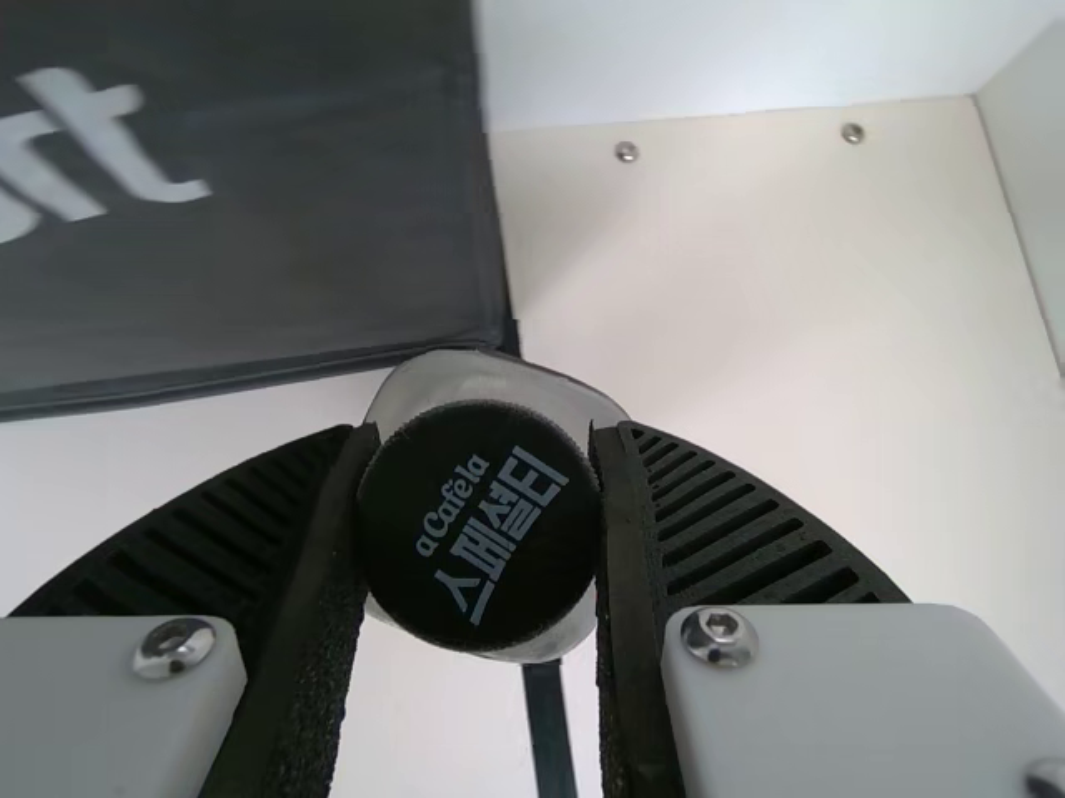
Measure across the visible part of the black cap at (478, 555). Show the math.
Physical size ≈ 3.7 cm
Edges: (478, 403), (478, 650)
Apparent size = 650 - 403 = 247 px
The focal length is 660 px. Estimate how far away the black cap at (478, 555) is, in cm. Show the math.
Distance = focal length × physical size / apparent size = 660 × 3.7 / 247 = 9.9 cm
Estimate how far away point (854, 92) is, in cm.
39.0
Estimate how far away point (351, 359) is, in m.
0.331
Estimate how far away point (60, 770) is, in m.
0.053
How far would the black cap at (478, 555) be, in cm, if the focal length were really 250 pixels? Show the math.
Distance = focal length × physical size / apparent size = 250 × 3.7 / 247 = 3.7 cm
